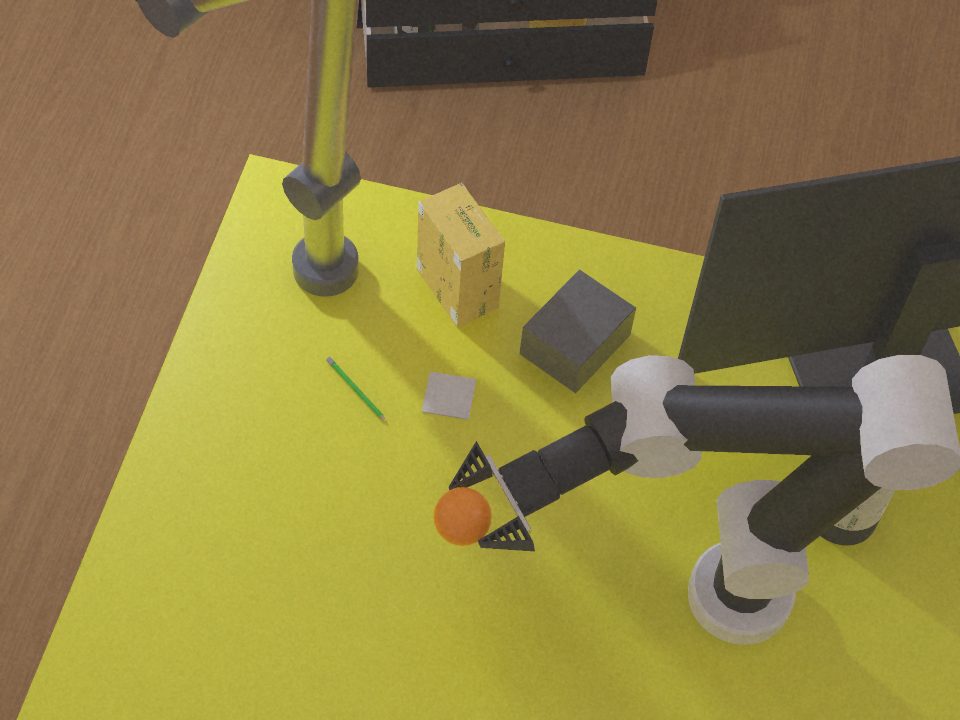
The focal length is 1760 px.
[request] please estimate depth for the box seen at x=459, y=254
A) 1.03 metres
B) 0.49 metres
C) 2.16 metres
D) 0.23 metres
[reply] C)
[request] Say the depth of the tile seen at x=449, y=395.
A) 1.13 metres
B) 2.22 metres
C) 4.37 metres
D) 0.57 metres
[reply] B)
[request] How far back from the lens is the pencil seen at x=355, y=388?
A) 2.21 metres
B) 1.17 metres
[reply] A)
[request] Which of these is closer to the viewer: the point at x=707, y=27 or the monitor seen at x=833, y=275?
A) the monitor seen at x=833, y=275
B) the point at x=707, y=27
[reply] A)
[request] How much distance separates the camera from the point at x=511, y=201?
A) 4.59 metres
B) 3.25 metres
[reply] B)
